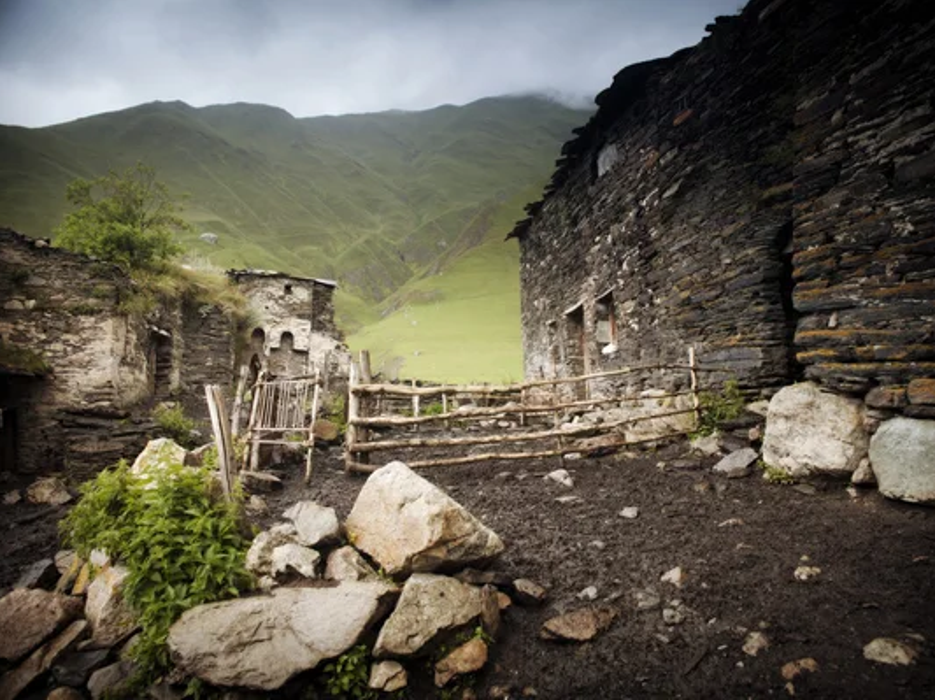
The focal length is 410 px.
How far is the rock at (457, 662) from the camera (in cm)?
234.4
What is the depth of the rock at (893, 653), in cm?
203.5
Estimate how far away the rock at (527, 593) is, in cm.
284.8
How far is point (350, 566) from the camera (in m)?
2.931
